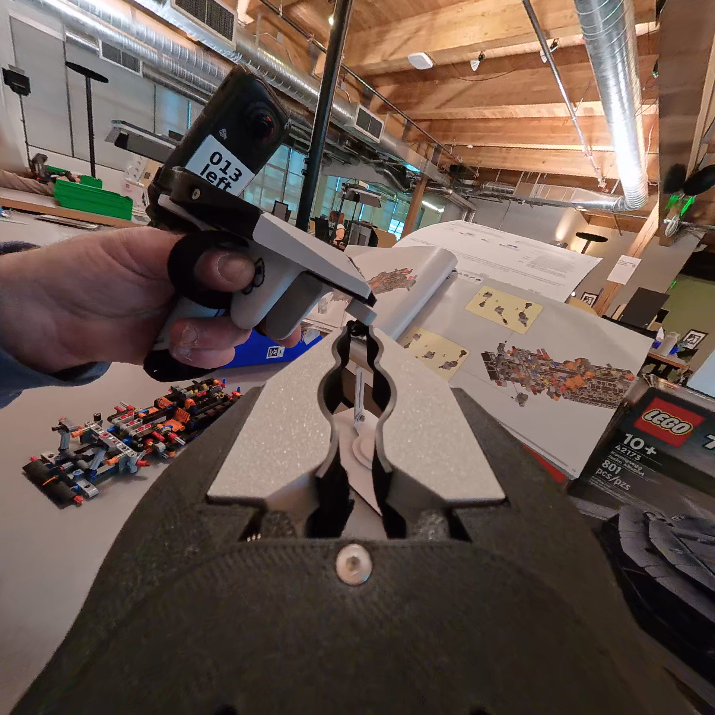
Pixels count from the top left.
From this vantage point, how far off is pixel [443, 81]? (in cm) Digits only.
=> 445.3
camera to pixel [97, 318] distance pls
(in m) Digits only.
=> 0.176
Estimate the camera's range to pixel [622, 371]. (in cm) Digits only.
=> 33.1
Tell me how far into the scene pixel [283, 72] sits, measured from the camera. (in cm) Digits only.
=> 402.2
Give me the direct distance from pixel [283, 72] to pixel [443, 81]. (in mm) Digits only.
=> 2316
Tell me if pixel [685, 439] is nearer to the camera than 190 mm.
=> No.
